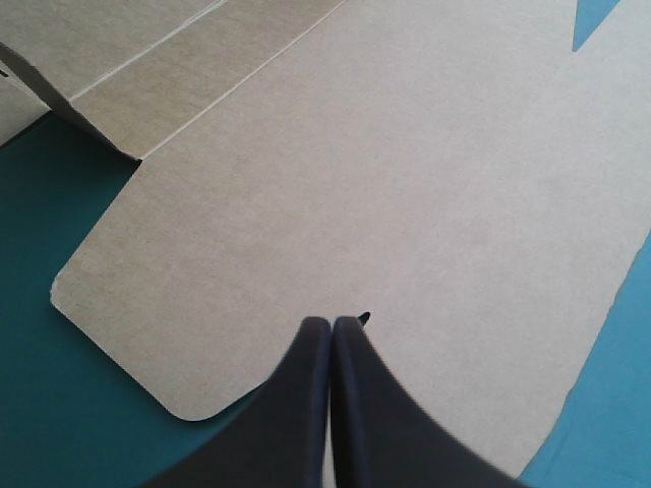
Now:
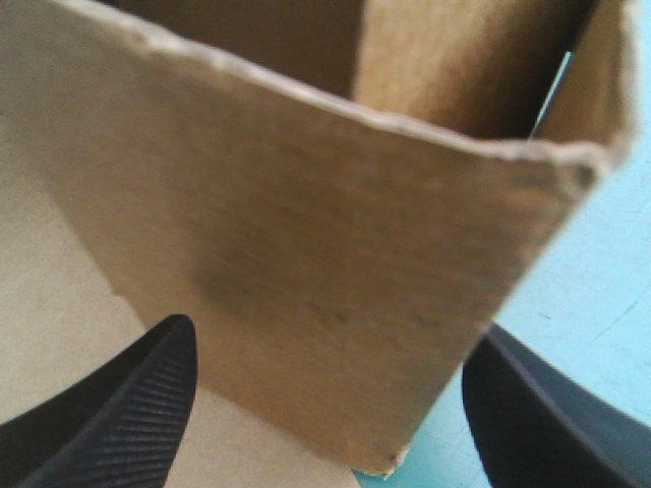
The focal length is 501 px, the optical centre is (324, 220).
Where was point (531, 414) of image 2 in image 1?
on the gripper
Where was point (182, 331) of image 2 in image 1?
on the gripper
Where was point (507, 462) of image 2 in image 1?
on the gripper
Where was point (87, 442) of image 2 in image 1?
on the gripper
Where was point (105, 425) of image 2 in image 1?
on the gripper
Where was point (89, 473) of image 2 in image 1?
on the gripper
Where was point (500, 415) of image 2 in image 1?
on the gripper
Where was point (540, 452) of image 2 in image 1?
on the gripper
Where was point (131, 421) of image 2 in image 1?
on the gripper
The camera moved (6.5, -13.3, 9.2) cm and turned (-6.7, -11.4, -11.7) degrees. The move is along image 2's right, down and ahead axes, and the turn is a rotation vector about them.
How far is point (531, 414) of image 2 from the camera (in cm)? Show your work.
Match in image 1: it moves with the camera, so can't triangulate
Estimated depth ≈ 8.8 cm
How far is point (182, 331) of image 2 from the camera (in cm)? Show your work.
Match in image 1: it moves with the camera, so can't triangulate
Estimated depth ≈ 11.0 cm
